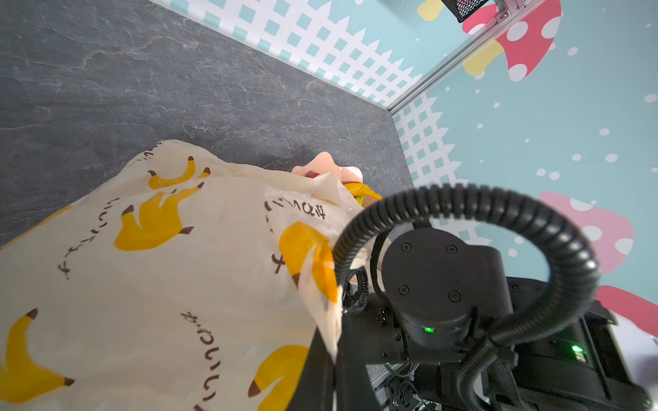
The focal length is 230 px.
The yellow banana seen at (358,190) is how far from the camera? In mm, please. 511
